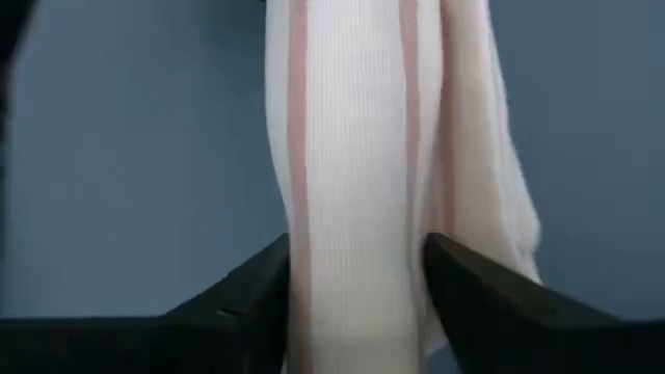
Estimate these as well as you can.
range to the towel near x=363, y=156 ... 9.1 centimetres
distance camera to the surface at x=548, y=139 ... 11.2 centimetres
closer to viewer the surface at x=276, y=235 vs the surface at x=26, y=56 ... the surface at x=276, y=235
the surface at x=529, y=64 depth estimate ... 11.7 centimetres
